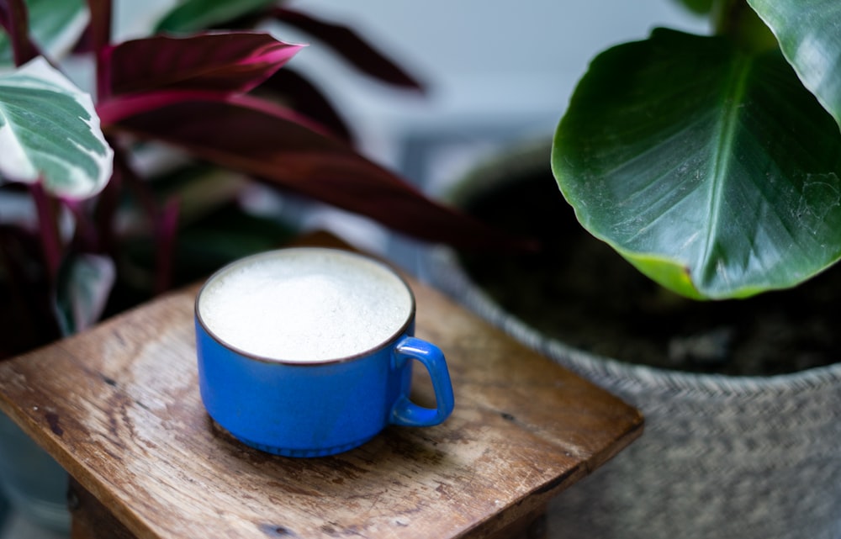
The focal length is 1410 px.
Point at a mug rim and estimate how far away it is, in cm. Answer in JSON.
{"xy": [319, 361], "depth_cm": 57.6}
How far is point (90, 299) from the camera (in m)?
0.704
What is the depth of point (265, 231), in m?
0.907
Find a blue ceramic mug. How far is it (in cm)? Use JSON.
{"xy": [311, 351], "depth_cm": 58.2}
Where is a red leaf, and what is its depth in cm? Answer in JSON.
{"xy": [307, 166], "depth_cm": 71.3}
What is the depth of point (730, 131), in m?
0.622
